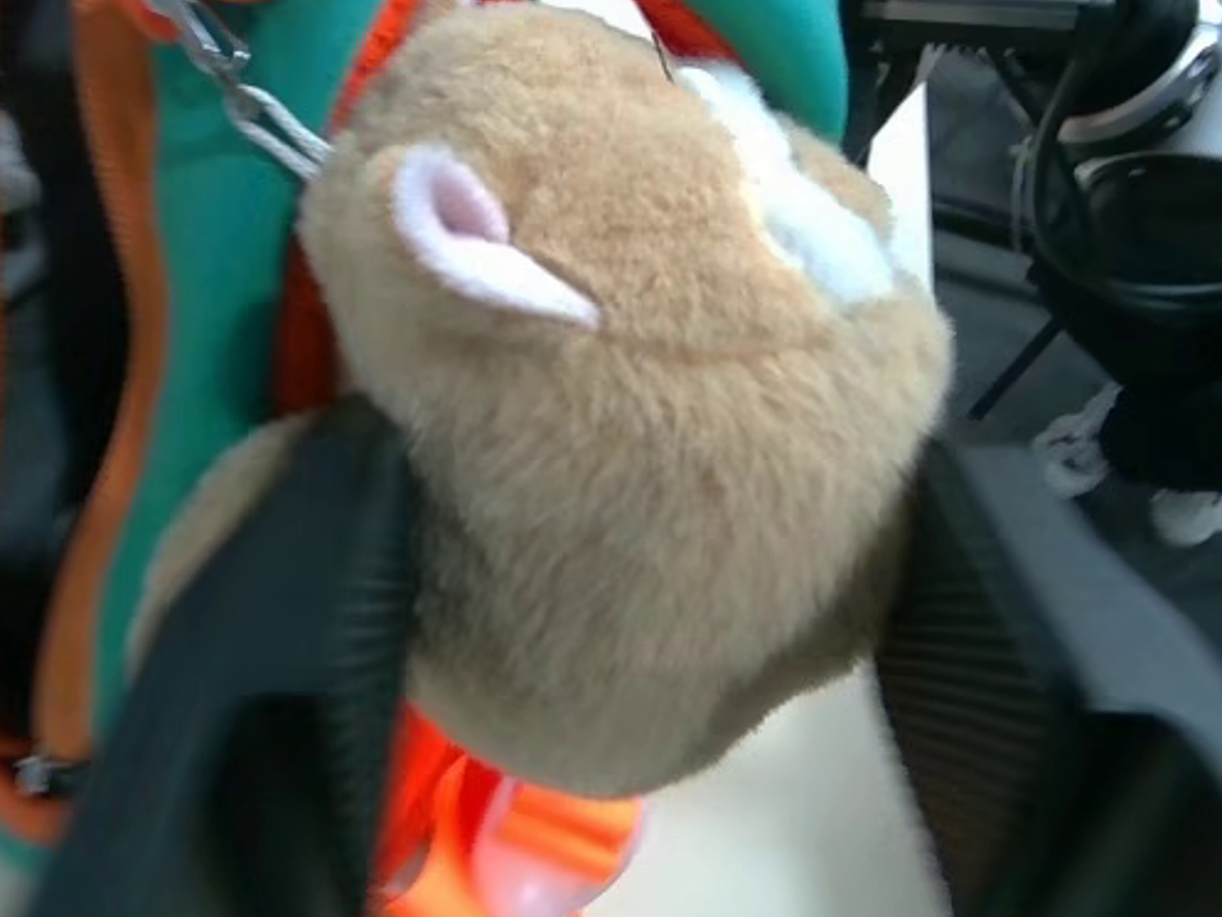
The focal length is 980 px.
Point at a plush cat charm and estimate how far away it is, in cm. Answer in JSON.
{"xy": [630, 315], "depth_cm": 7.5}
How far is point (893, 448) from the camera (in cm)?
7.8
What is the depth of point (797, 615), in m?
0.078
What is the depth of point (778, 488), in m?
0.073
